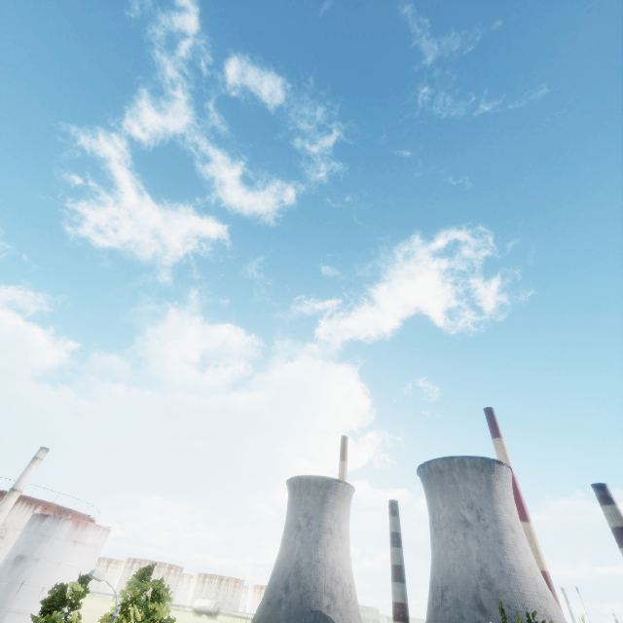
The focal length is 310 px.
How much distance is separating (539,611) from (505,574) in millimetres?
6722

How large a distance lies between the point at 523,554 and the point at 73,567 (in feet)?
286

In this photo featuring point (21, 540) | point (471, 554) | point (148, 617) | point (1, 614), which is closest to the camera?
point (148, 617)

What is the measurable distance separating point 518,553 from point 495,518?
22.4 feet

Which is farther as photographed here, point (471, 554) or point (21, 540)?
point (471, 554)

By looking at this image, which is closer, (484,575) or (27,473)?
(27,473)

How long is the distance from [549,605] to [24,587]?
9226 centimetres

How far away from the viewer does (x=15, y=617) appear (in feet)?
144

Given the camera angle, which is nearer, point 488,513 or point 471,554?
point 471,554

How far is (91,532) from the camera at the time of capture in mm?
53281

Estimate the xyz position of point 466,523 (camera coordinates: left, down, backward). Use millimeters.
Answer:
(-36199, 49362, -72625)

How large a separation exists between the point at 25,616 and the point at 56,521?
448 inches

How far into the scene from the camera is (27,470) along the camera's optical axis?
1984 inches

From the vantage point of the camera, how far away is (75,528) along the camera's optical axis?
170 feet

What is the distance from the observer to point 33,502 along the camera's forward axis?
245ft

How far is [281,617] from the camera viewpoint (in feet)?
262

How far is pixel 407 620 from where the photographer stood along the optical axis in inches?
3071

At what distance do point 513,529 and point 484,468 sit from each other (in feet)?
42.1

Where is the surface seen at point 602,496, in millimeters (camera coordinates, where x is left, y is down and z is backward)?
(-64481, 41151, -69125)

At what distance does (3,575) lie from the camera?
1836 inches

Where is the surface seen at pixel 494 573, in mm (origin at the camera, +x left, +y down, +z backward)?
(-37958, 54268, -64438)

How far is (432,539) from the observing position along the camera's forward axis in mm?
77750

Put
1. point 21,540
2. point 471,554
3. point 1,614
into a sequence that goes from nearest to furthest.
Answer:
point 1,614 → point 21,540 → point 471,554
